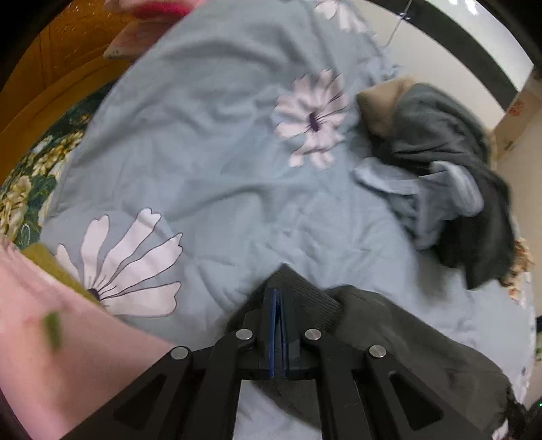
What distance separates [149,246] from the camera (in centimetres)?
16.7

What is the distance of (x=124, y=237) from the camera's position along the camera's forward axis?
0.163 meters

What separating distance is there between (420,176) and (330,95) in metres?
0.173

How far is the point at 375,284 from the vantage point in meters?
0.203

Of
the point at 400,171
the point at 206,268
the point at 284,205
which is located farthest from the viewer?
the point at 400,171

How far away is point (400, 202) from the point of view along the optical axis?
0.250 metres

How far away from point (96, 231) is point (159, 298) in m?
0.103

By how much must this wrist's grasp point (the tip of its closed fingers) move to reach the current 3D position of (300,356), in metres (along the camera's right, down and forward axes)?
(0.010, 0.011, -0.063)

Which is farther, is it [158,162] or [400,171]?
[400,171]

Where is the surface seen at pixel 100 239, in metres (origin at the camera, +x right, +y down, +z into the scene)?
(-0.174, 0.005, 0.155)

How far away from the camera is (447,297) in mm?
219

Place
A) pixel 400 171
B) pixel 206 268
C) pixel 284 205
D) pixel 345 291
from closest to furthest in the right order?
pixel 345 291, pixel 206 268, pixel 284 205, pixel 400 171

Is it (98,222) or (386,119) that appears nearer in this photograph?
(98,222)

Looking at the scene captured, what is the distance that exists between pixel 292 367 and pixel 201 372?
34 mm

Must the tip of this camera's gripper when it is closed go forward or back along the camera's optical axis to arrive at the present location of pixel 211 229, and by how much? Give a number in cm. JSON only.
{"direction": "forward", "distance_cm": 5.4}

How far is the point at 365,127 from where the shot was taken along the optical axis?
12.93 inches

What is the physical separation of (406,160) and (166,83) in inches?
12.70

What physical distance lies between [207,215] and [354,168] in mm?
218

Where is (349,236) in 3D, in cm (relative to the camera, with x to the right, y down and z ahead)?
(8.4, 0.2, 22.1)

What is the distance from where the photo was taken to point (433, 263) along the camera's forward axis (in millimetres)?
242

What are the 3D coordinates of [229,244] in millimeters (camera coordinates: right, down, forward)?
(-39, 10, 182)

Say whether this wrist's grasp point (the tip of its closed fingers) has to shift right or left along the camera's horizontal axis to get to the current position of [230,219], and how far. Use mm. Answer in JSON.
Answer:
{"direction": "left", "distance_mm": 39}

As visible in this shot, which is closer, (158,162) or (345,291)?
(345,291)

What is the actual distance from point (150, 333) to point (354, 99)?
1.424 feet

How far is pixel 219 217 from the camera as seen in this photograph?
18.9 cm

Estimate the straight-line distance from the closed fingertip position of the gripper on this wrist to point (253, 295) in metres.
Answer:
0.044

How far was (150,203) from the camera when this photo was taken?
7.02 inches
